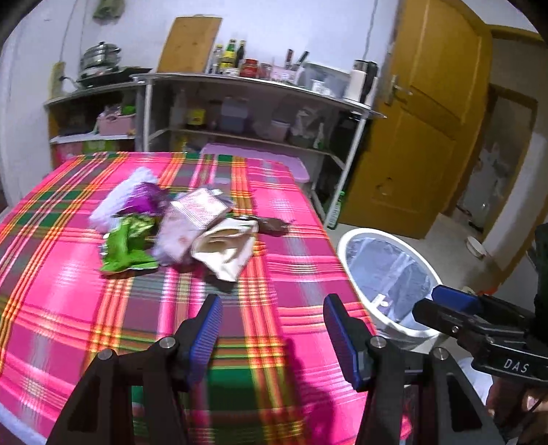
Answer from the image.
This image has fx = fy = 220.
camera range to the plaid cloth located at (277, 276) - 24 cm
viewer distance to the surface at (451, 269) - 127 cm
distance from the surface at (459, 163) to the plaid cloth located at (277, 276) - 165 cm
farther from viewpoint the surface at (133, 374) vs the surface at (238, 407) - The surface at (238, 407)
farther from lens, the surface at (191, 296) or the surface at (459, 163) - The surface at (459, 163)
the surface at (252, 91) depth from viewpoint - 118 cm
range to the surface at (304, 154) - 145 cm
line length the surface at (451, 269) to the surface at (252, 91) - 184 cm
